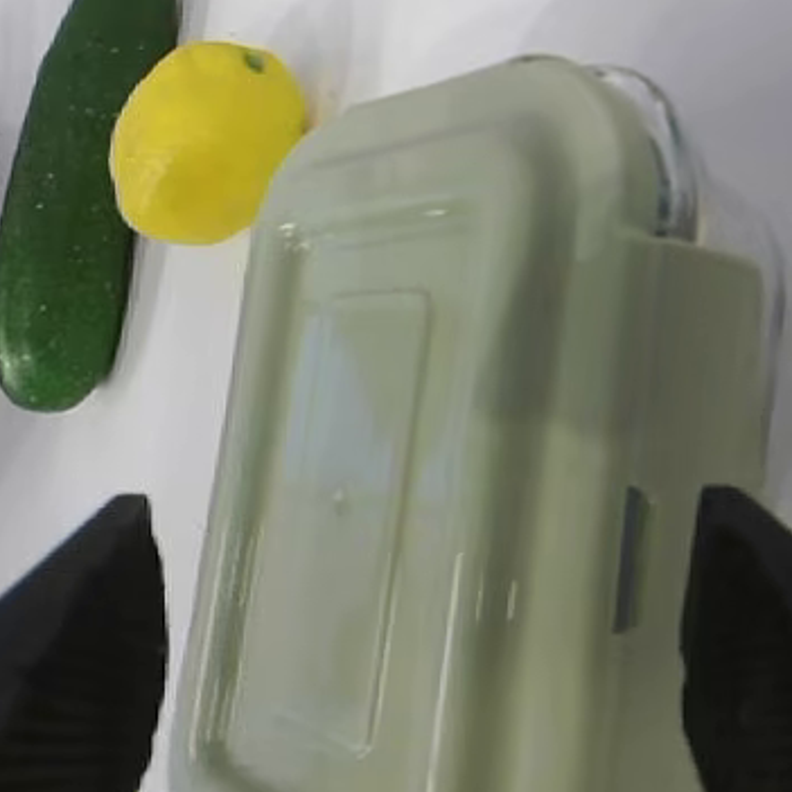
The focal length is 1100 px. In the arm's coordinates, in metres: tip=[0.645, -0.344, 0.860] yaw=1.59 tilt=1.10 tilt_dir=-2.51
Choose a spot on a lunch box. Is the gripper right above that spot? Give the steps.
Lunch box: pixel (465, 513)
Going straight down, the gripper lands at: (559, 587)
Gap right in the image ≈ -0.012 m
Gap up in the image ≈ 0.011 m
Image right, in the arm's axes = (cos(yaw), sin(yaw)) = (cos(1.59), sin(1.59)) = (-0.019, 1.000)
Image up, in the arm's axes = (-sin(yaw), cos(yaw)) = (-1.000, -0.019)
Move = gap right * image right + gap up * image up = -0.012 * (-0.019, 1.000) + 0.011 * (-1.000, -0.019) = (-0.011, -0.012) m
Target = tip + move = (0.645, -0.344) + (-0.011, -0.012) = (0.634, -0.356) m
Distance to move = sqrt((-0.011)^2 + (-0.012)^2) = 0.016 m
Lined up (within 0.02 m)? 0.016 < 0.02, so yes
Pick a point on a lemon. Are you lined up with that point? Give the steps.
Lemon: pixel (204, 138)
Going straight down, the gripper lands at: (559, 587)
Gap right in the image ≈ -0.130 m
Gap up in the image ≈ 0.136 m
Image right, in the arm's axes = (cos(yaw), sin(yaw)) = (cos(1.59), sin(1.59)) = (-0.019, 1.000)
Image up, in the arm's axes = (-sin(yaw), cos(yaw)) = (-1.000, -0.019)
Move = gap right * image right + gap up * image up = -0.130 * (-0.019, 1.000) + 0.136 * (-1.000, -0.019) = (-0.134, -0.133) m
Target = tip + move = (0.645, -0.344) + (-0.134, -0.133) = (0.511, -0.477) m
Distance to move = sqrt((-0.134)^2 + (-0.133)^2) = 0.189 m
Lined up (within 0.02 m)? 0.189 >= 0.02, so no
